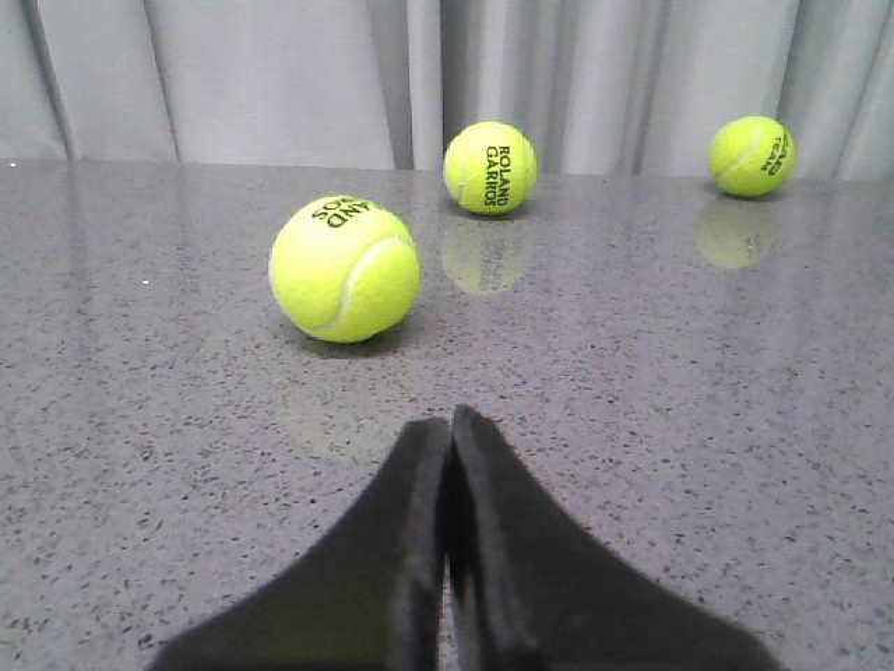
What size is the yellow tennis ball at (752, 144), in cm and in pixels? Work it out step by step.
Real size ~ 6.3 cm
Edges: (752, 116), (752, 195)
Size in the image = 195 - 116 = 79 px
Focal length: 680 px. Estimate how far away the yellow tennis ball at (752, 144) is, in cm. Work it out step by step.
Distance from the camera = focal length * real size / size in the image = 680 * 6.3 / 79 = 54.2 cm
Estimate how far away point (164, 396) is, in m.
0.285
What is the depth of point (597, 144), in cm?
63.0
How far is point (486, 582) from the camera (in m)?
0.073
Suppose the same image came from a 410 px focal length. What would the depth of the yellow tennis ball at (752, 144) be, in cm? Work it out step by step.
Distance from the camera = focal length * real size / size in the image = 410 * 6.3 / 79 = 32.7 cm
